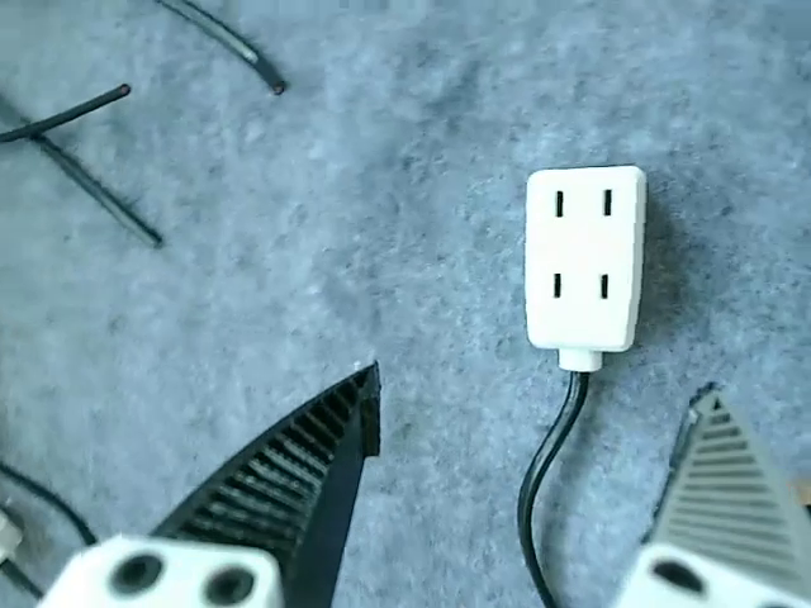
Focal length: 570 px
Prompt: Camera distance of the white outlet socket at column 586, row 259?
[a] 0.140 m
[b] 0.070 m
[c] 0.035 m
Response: a

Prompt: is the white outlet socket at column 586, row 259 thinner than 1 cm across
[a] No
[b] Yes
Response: a

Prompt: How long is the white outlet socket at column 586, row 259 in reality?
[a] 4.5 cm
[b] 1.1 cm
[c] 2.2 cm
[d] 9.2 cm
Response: a

